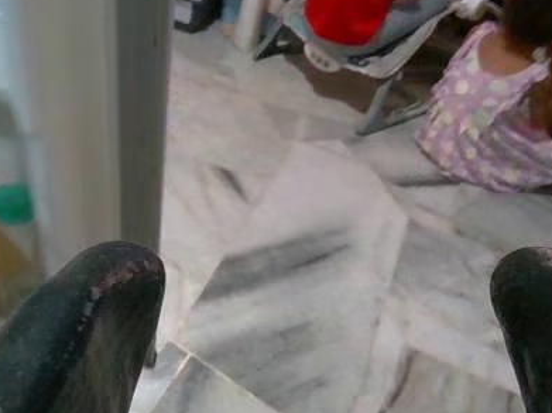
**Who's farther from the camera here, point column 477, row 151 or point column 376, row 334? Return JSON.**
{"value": "point column 477, row 151"}

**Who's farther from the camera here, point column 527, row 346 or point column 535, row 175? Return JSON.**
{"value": "point column 535, row 175"}

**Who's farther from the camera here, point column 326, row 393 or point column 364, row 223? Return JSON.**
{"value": "point column 364, row 223"}

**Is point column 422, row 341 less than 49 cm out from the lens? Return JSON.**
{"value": false}

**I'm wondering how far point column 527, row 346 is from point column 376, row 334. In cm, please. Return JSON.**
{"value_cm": 98.3}

